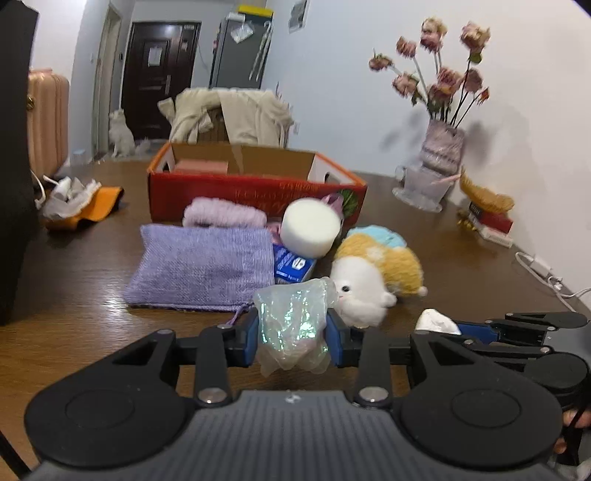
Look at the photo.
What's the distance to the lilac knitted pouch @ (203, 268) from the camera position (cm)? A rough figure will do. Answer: 23 centimetres.
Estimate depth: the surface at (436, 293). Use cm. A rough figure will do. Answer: 32 centimetres.
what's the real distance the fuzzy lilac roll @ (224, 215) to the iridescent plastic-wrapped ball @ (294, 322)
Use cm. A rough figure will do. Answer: 20 centimetres.
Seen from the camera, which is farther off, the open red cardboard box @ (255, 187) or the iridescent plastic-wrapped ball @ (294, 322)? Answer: The open red cardboard box.
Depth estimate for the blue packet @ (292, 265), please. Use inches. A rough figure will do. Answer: 11 inches.
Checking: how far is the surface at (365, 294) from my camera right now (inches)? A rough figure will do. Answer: 9 inches.
